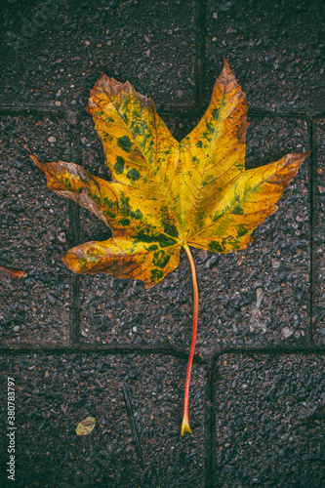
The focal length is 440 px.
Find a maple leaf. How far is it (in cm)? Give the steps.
Location: (169, 186)
Opposite edges: (63, 260), (245, 137)
Apparent size = sqrt((245 - 63)**2 + (260 - 137)**2) = 220 px
Real size ~ 16.8 cm
Depth = focal length * real size / apparent size = 440 * 16.8 / 220 = 33.6 cm
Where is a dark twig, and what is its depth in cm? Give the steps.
Location: (133, 424)
Opposite edges: (123, 382), (142, 467)
Apparent size = sqrt((142 - 123)**2 + (467 - 382)**2) = 87 px
Real size ~ 7.8 cm
Depth = focal length * real size / apparent size = 440 * 7.8 / 87 = 39.4 cm
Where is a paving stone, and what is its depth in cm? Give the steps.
Location: (223, 280)
Opposite edges: (84, 341), (306, 210)
Apparent size = sqrt((306 - 84)**2 + (341 - 210)**2) = 258 px
Real size ~ 23.2 cm
Depth = focal length * real size / apparent size = 440 * 23.2 / 258 = 39.6 cm
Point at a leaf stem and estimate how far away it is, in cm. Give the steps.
Location: (192, 344)
Opposite edges: (186, 431), (188, 248)
Apparent size = sqrt((188 - 186)**2 + (431 - 248)**2) = 183 px
Real size ~ 15.2 cm
Depth = focal length * real size / apparent size = 440 * 15.2 / 183 = 36.5 cm
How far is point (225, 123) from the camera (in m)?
0.33
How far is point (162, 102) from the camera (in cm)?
39.0
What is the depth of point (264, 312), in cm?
39.5
